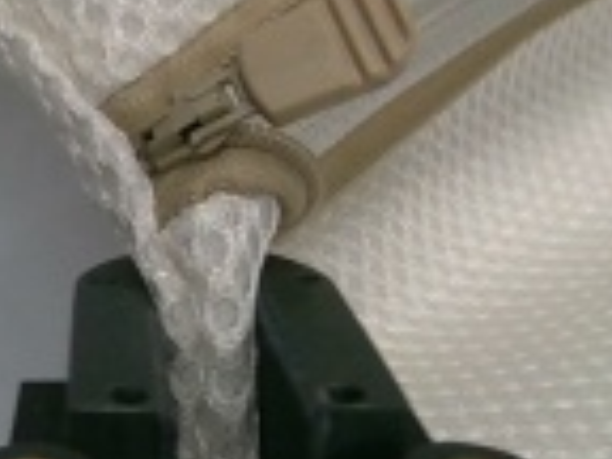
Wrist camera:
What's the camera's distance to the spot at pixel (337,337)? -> Approx. 0.087 meters.
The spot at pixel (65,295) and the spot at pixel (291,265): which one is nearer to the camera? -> The spot at pixel (291,265).
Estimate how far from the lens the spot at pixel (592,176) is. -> Approx. 0.173 meters.
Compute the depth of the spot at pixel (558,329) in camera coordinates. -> Approx. 0.141 meters.
